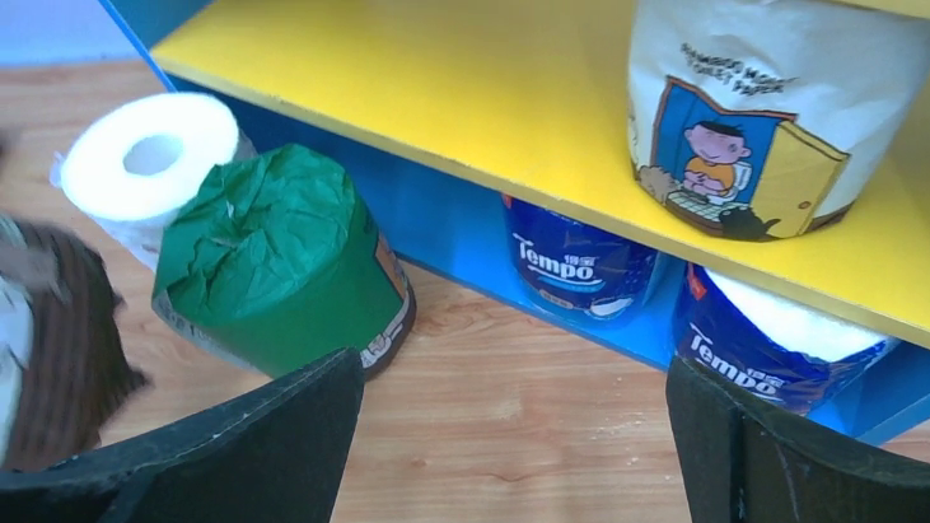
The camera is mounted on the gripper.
(1) In this photo, with respect to the green-wrapped paper roll seen at (283, 278), does the cream-wrapped roll seen at (136, 166) appear left or right?
Solution: left
(2) Please say whether the green-wrapped paper roll seen at (283, 278) is narrow enough for gripper fingers that open to 10 cm. Yes or no?
Solution: no
(3) Down or up in the picture: which way must the cream-wrapped roll seen at (136, 166) go to end up at the green-wrapped paper roll seen at (283, 278)?
Solution: down
